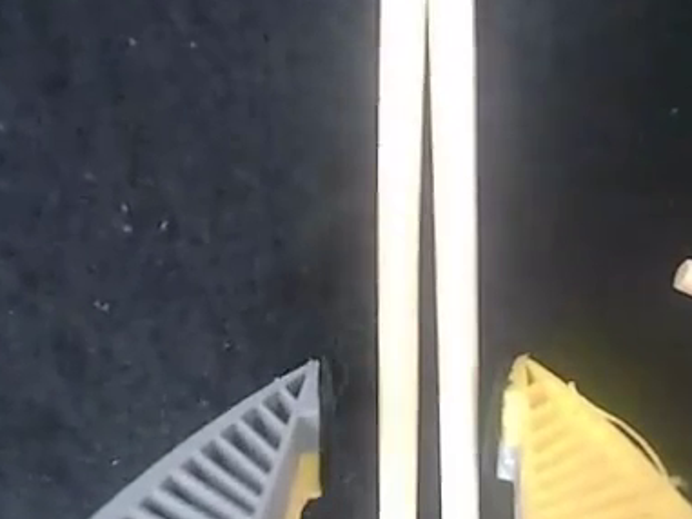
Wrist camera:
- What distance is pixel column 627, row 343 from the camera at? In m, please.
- 0.105 m
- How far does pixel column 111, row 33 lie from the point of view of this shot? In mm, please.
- 101 mm
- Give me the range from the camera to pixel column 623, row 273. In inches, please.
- 4.0 in
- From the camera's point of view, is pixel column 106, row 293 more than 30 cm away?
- No
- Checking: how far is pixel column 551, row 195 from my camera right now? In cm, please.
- 10.1 cm
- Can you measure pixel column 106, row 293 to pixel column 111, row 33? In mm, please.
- 33 mm
